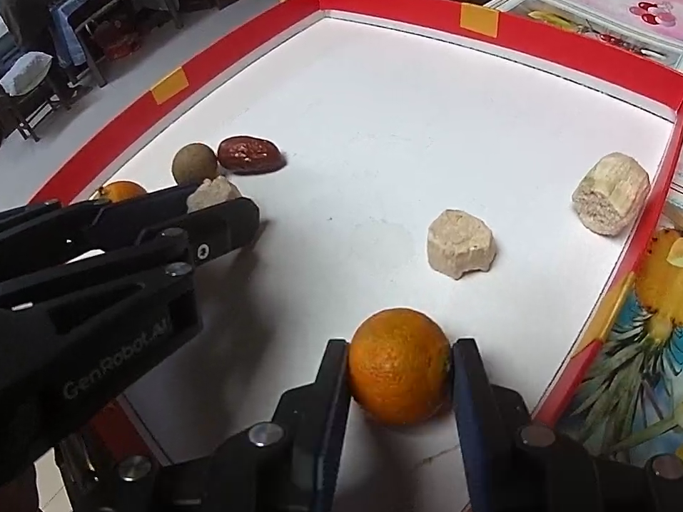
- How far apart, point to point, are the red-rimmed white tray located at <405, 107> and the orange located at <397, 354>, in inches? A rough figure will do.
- 6 inches.
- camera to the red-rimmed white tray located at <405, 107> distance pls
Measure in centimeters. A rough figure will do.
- 21 centimeters.
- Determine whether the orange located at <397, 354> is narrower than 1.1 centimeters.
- Nope.
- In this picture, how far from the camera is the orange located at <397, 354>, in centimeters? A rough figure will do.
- 10 centimeters.
